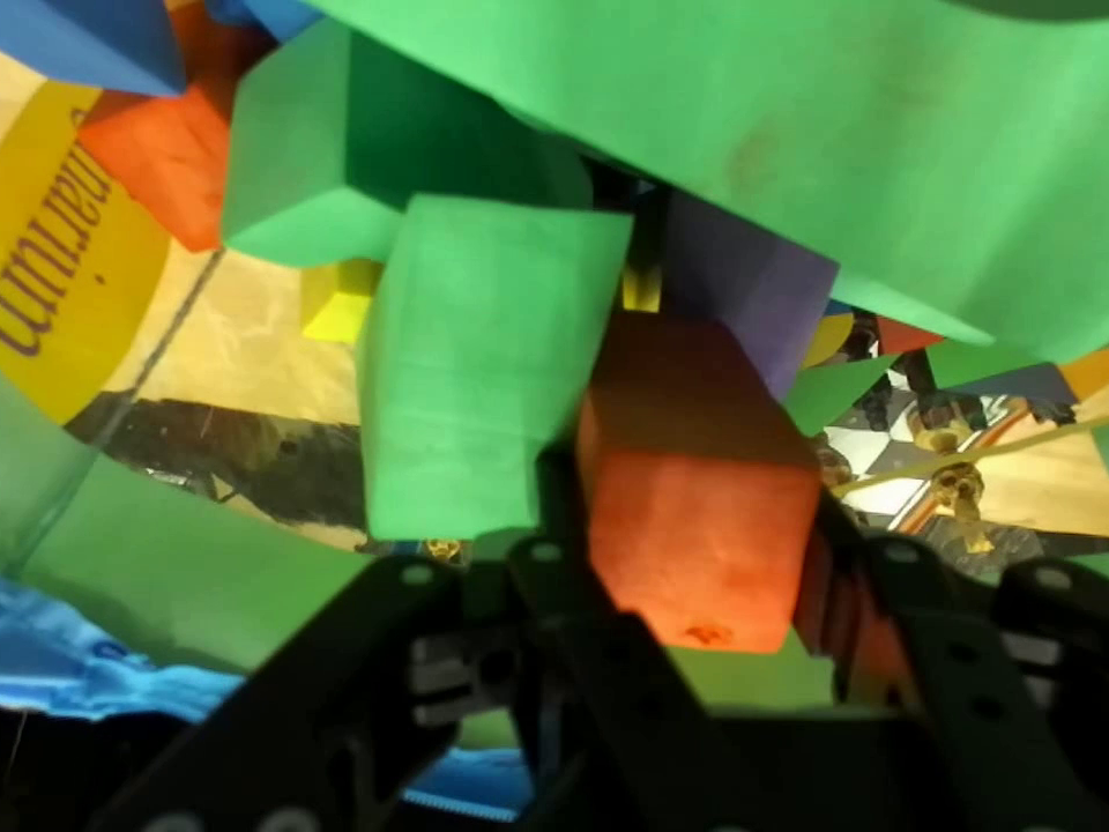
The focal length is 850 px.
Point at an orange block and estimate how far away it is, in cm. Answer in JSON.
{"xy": [700, 481], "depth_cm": 14.0}
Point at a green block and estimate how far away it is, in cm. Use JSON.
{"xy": [490, 310], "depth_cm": 14.3}
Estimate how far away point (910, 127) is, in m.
0.111
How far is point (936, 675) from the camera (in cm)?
9.3
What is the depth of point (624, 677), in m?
0.091
